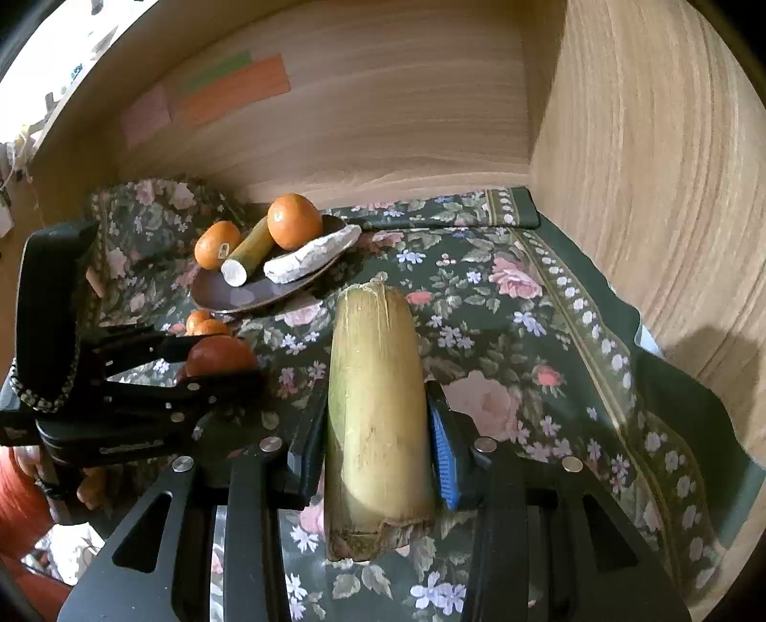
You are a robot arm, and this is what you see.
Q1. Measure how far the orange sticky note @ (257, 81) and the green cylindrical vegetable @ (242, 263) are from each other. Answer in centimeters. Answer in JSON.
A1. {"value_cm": 28.3}

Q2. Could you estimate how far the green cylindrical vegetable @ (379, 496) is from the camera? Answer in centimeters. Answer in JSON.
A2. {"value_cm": 6.9}

